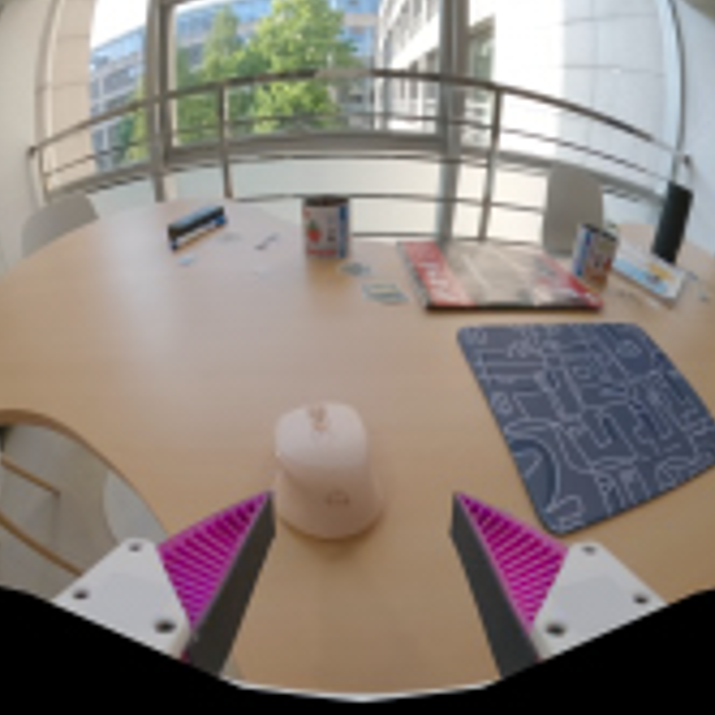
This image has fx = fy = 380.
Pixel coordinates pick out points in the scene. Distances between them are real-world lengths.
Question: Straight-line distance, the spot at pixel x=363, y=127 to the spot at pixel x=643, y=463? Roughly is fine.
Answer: roughly 6 ft

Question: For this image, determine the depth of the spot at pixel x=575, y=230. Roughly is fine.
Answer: roughly 5 ft

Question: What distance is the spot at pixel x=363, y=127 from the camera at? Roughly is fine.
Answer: roughly 5 ft

